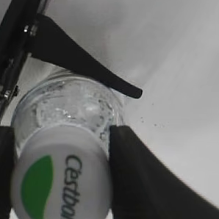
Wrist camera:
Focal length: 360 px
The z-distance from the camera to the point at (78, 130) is 0.11 meters.
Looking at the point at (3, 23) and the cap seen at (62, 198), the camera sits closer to the cap seen at (62, 198).
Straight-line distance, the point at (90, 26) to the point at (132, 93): 0.07 meters.
